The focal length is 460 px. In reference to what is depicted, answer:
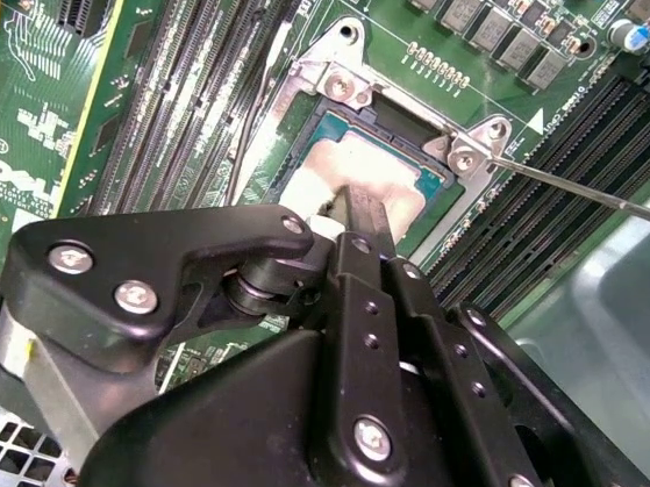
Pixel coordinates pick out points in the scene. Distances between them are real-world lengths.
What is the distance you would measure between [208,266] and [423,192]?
0.287 ft

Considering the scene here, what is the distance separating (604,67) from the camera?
13.8 cm

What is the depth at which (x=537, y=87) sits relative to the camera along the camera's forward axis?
5.40 inches

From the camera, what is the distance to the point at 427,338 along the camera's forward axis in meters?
0.096

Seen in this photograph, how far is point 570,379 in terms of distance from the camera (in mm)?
161

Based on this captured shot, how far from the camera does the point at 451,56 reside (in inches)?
5.40

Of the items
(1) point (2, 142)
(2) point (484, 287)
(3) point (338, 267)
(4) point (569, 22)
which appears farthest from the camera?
(2) point (484, 287)

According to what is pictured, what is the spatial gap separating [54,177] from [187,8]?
0.077m

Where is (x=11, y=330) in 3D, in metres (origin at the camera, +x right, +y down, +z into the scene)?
(-0.049, 0.014, 0.071)

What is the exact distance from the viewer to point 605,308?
6.44 inches

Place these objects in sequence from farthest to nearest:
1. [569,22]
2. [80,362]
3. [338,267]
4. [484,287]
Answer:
1. [484,287]
2. [569,22]
3. [338,267]
4. [80,362]

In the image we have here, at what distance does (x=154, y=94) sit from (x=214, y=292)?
7.1 cm

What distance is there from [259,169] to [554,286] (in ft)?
0.406

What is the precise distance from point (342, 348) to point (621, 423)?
114 millimetres

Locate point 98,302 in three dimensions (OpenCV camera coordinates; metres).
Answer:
(-0.032, 0.008, 0.065)

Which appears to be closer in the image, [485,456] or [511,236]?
[485,456]

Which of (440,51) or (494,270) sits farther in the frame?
(494,270)

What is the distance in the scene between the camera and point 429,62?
0.138m

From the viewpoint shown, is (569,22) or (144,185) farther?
(144,185)

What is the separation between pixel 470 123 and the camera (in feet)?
0.485

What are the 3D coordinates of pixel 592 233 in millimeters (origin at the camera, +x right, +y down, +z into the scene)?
(98, -4, 169)

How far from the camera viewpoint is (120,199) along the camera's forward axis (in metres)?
0.159

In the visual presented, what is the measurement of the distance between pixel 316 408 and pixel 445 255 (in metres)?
0.118
